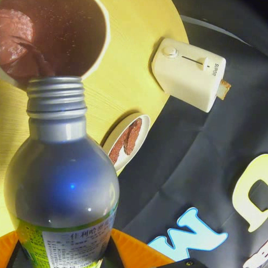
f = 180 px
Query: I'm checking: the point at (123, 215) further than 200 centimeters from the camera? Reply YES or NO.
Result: NO
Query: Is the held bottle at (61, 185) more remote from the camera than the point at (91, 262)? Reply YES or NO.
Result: NO
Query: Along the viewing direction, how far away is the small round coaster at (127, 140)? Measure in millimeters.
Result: 522 millimeters
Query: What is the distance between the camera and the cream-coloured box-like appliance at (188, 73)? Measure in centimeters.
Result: 40.7 centimeters
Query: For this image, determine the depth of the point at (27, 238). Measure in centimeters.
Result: 6.6 centimeters
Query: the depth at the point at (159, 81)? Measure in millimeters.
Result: 505 millimeters
